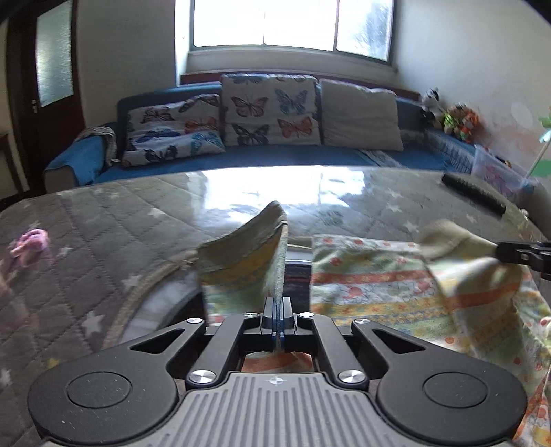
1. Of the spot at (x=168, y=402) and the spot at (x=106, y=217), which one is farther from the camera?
The spot at (x=106, y=217)
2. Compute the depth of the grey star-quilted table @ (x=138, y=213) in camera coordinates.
30.6cm
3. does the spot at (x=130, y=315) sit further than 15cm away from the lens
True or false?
True
